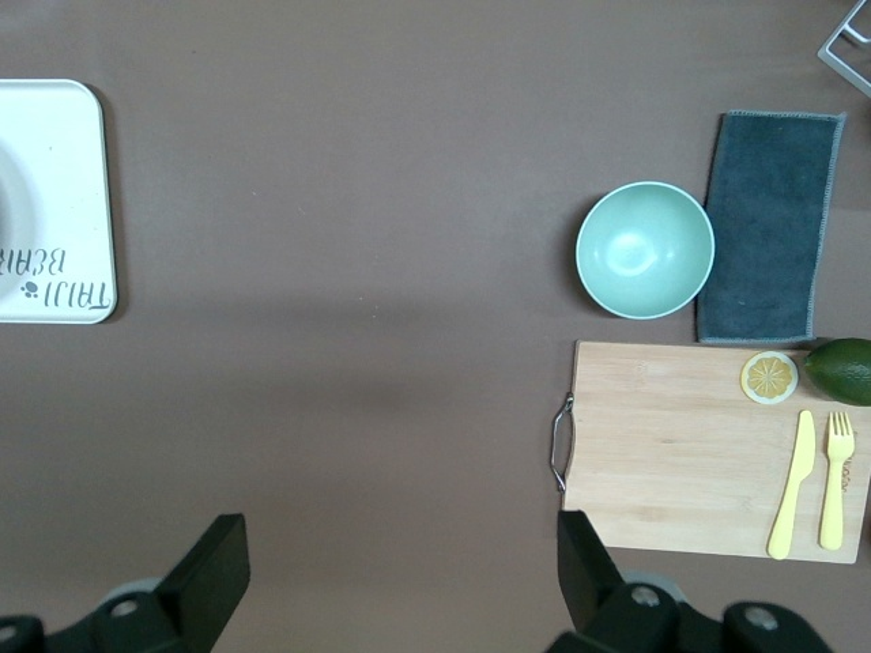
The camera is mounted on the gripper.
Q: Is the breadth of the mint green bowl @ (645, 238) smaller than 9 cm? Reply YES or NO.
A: NO
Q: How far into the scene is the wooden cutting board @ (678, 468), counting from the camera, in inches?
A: 22.9 in
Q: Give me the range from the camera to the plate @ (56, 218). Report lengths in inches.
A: 23.2 in
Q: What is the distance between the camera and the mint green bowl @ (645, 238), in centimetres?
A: 54.9 cm
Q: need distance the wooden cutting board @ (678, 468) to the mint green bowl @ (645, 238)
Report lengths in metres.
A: 0.256 m
